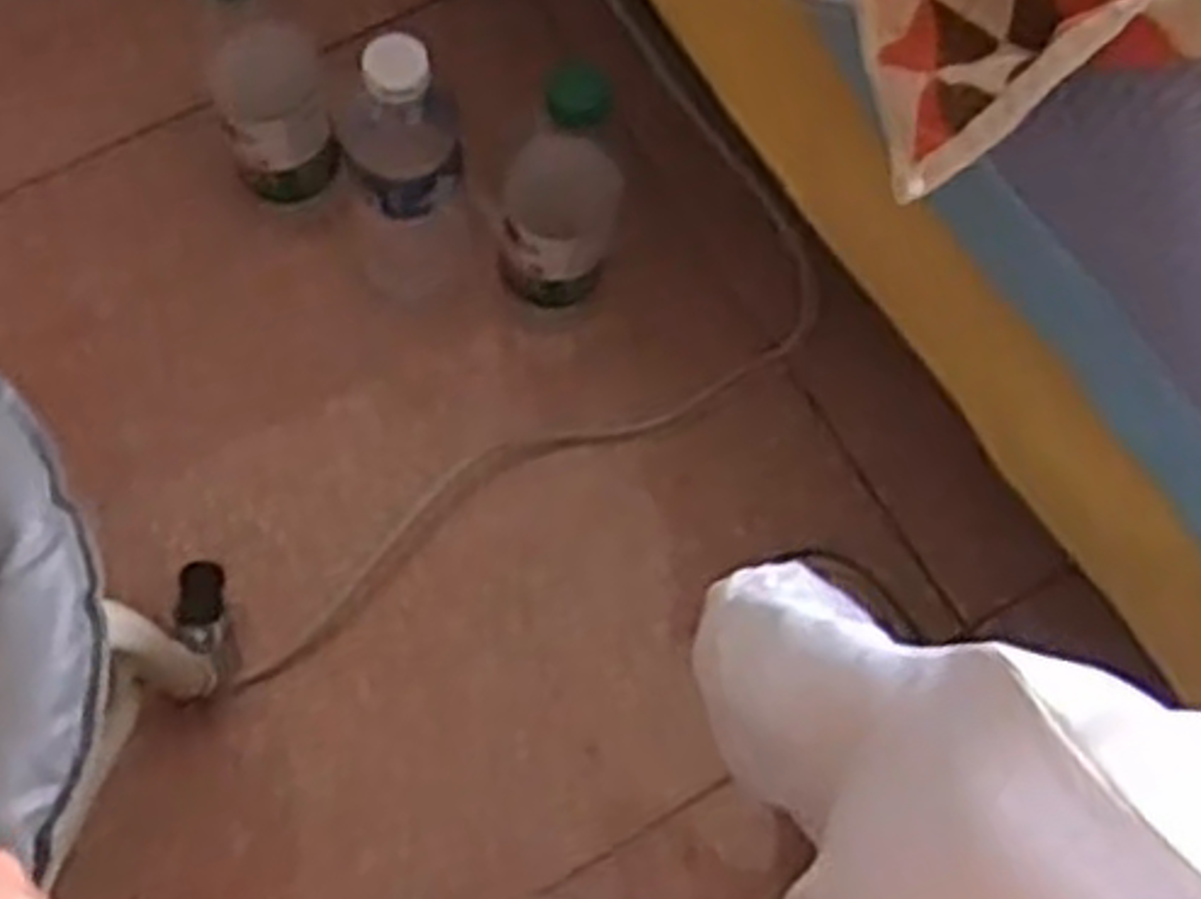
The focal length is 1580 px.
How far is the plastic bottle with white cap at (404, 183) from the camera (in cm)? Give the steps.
Edges: (378, 31), (432, 298)
Real span ~ 14.6 cm
Span in pixels = sqrt((432 - 378)**2 + (298 - 31)**2) = 272 px
Distance from the camera = focal length * real span / span in pixels = 1580 * 14.6 / 272 = 84.8 cm
